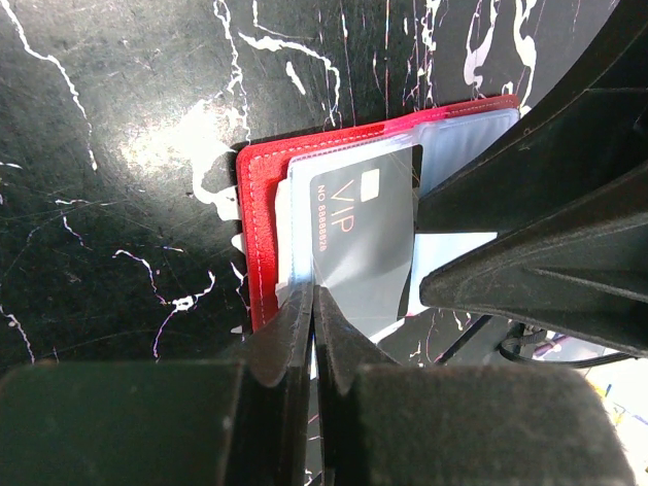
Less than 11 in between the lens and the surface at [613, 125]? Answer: Yep.
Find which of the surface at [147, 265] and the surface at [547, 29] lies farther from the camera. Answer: The farther one is the surface at [547, 29].
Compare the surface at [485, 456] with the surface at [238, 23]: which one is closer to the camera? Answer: The surface at [485, 456] is closer to the camera.
